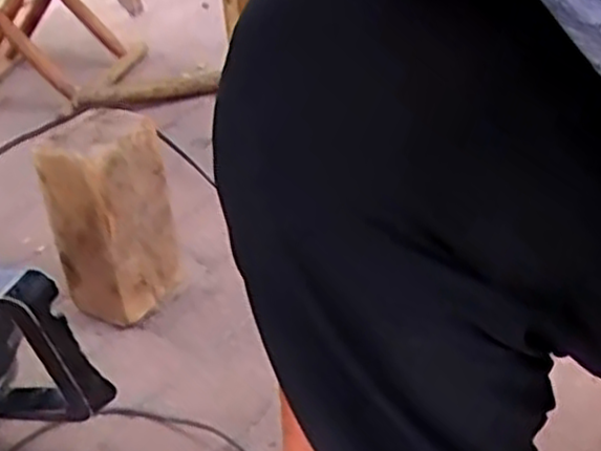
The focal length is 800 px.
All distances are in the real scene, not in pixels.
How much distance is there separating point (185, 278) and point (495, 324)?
0.66 m

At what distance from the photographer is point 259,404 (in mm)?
758

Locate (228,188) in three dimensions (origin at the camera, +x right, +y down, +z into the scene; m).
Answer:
(-0.028, -0.014, 0.309)

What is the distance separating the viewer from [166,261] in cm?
88.7

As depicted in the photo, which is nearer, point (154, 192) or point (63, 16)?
point (154, 192)

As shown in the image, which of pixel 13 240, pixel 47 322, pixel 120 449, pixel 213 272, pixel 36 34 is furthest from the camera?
pixel 36 34

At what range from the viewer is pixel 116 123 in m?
0.79

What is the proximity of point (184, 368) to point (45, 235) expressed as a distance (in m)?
0.32

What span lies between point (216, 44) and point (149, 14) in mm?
191

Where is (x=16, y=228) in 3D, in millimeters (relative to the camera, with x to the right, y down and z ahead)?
(-401, 4, 1120)

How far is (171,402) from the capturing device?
0.78m

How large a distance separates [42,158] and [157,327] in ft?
0.75

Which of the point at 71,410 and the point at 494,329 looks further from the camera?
the point at 71,410

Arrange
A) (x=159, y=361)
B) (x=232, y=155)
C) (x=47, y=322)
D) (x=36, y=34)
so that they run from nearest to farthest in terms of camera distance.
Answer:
(x=232, y=155) < (x=47, y=322) < (x=159, y=361) < (x=36, y=34)

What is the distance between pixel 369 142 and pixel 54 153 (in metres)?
0.50

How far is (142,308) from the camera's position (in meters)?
0.86

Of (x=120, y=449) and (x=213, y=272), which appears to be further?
(x=213, y=272)

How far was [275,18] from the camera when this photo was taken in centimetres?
30.3

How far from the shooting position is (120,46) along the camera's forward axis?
1.41 m

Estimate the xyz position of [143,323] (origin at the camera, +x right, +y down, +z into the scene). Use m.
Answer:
(-0.172, 0.108, 0.874)

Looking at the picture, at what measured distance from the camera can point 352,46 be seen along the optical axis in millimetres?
321

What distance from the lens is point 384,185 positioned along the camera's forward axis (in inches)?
13.12

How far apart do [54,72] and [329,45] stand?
1027 millimetres
